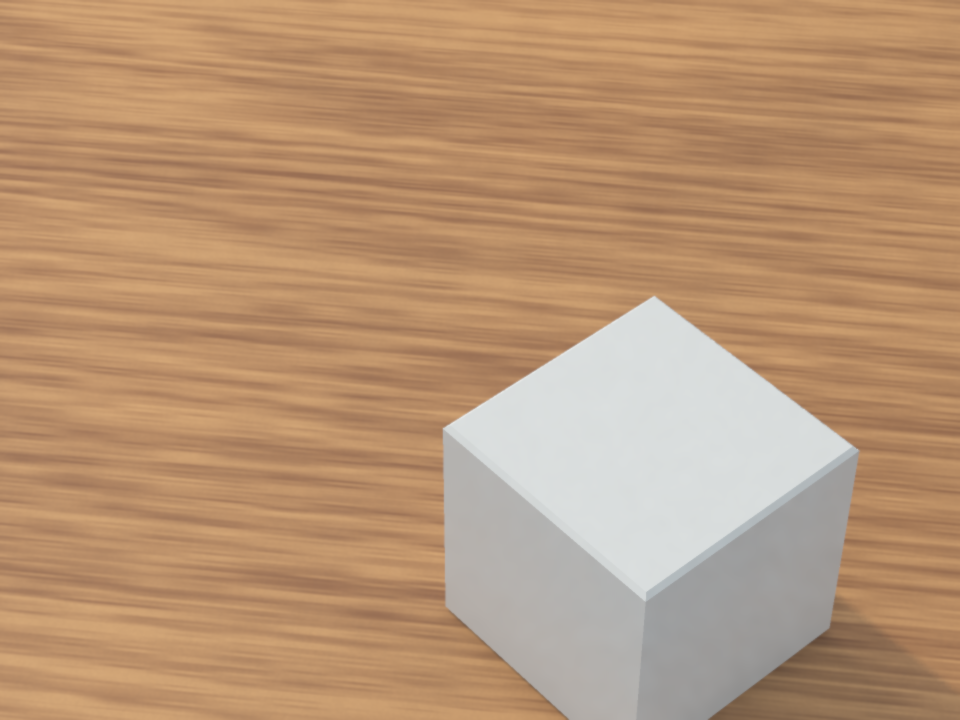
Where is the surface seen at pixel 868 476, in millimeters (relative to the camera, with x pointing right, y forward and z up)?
(79, 483, -24)

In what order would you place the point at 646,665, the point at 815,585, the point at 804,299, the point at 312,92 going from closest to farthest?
the point at 646,665 → the point at 815,585 → the point at 804,299 → the point at 312,92

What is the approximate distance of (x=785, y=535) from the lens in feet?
1.370

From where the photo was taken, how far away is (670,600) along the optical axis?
0.401 meters

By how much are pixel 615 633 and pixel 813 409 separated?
10.6 cm

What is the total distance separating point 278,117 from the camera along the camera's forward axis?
56.3 centimetres

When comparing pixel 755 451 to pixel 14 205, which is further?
pixel 14 205

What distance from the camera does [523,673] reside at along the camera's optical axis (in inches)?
17.53

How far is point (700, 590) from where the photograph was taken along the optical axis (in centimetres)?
40.7

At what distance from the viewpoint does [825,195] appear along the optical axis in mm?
544

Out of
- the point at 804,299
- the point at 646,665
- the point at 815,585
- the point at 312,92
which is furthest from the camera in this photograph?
the point at 312,92

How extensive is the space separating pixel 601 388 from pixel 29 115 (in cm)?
19.7

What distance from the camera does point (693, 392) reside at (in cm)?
42.7

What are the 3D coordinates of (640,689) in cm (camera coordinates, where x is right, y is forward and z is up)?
(2.8, 41.2, -5.7)

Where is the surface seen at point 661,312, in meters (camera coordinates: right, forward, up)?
(0.034, 0.442, 0.009)

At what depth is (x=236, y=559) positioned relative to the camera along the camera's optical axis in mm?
468

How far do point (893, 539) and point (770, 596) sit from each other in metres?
0.053

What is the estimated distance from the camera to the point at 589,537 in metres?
0.403

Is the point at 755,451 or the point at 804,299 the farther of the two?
the point at 804,299

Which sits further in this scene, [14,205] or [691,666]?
[14,205]

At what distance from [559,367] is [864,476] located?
85 millimetres

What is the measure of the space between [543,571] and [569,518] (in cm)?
1.6

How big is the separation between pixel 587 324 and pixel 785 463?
0.106 metres
